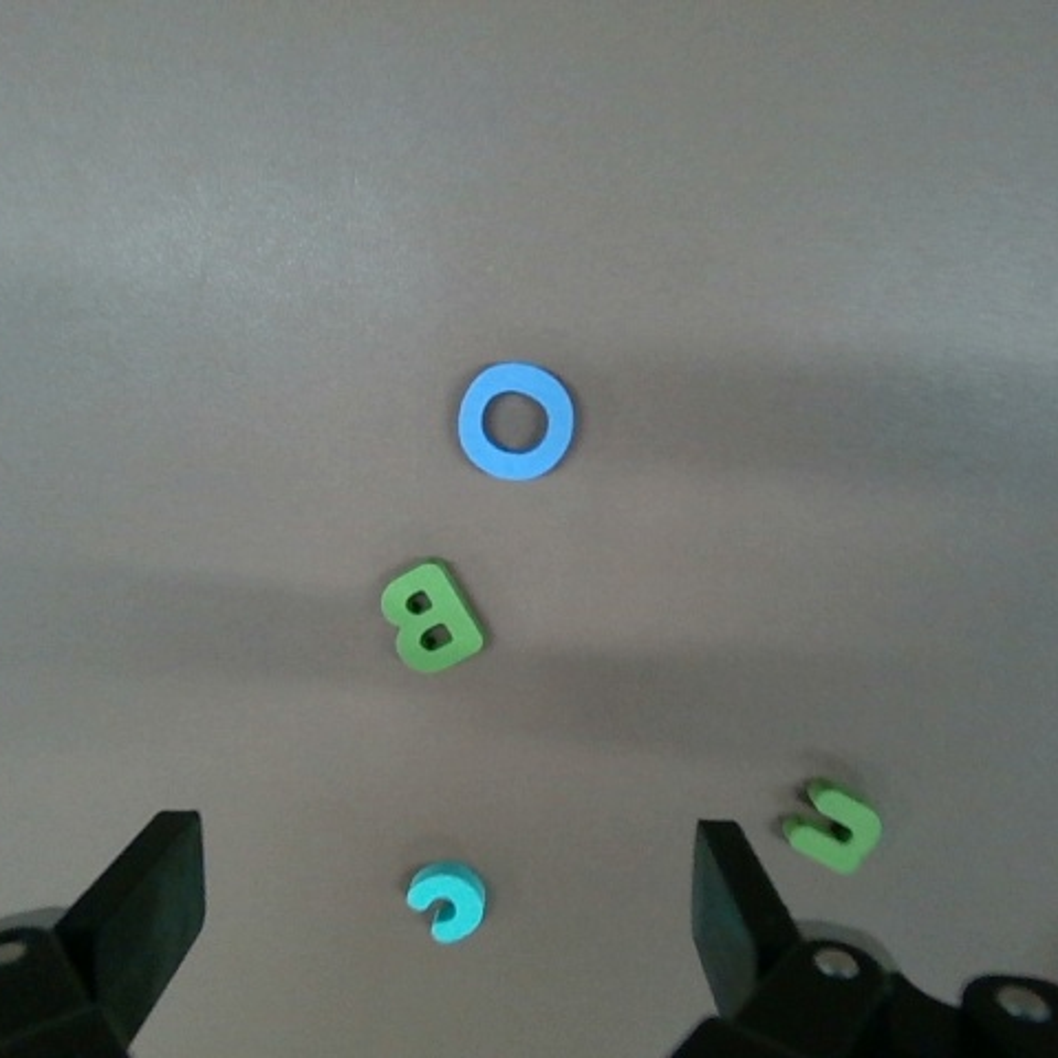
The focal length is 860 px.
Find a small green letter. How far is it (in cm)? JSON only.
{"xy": [439, 633], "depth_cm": 26.4}
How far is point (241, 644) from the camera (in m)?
0.27
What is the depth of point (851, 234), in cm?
22.9
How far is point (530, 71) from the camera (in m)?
0.22
